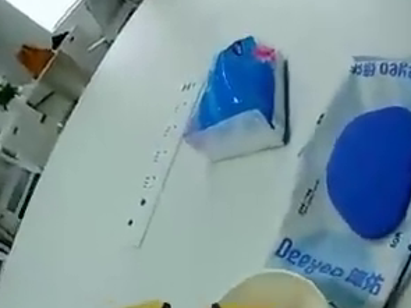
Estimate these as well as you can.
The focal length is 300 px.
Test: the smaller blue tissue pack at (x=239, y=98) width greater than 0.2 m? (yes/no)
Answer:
no
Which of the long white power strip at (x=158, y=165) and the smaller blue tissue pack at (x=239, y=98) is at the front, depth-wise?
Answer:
the smaller blue tissue pack
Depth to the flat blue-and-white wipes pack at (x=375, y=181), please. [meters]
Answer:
0.200 m
